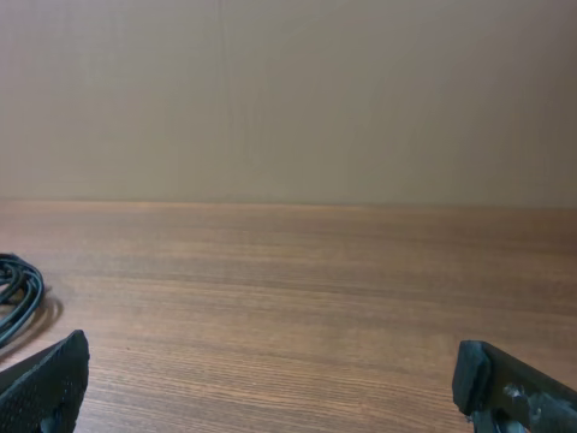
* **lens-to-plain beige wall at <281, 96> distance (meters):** 0.57
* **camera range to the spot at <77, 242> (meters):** 0.56
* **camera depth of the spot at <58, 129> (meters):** 0.67
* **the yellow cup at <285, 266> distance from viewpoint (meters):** No yellow cup visible
